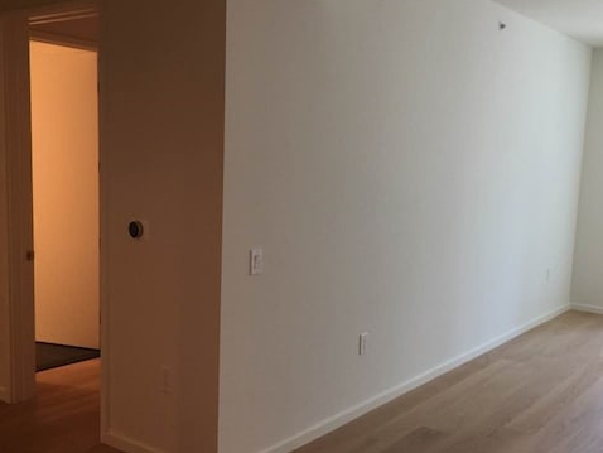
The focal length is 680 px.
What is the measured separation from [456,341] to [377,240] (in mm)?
1363

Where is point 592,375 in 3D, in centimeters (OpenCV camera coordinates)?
(206, 105, 473)

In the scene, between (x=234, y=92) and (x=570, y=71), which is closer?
(x=234, y=92)

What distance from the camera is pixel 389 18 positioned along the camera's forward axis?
376cm

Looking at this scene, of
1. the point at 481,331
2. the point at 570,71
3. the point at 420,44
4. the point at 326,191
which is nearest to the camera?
the point at 326,191

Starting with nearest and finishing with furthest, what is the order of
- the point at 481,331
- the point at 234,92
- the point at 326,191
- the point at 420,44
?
1. the point at 234,92
2. the point at 326,191
3. the point at 420,44
4. the point at 481,331

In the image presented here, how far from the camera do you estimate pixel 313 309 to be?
3435 millimetres

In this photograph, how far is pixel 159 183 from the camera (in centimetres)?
306

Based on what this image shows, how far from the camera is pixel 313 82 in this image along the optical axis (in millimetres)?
3278

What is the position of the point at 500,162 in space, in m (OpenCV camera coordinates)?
(1.50, -0.49, 5.13)

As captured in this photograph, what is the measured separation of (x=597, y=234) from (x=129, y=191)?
5.20 meters

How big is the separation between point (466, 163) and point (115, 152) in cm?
245

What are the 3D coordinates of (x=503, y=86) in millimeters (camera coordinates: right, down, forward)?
(1505, -1039, 5062)

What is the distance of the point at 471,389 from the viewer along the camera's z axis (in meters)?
4.34

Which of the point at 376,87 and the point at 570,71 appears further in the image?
the point at 570,71

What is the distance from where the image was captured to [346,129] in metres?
3.52

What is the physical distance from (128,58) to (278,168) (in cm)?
84

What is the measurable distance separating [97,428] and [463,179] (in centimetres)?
278

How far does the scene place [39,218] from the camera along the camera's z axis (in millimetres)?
5462

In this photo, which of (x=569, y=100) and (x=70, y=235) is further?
(x=569, y=100)

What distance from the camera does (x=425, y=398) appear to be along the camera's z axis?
416 cm

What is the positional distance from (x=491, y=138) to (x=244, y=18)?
2.66 m

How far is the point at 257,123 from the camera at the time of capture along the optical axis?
2976 mm
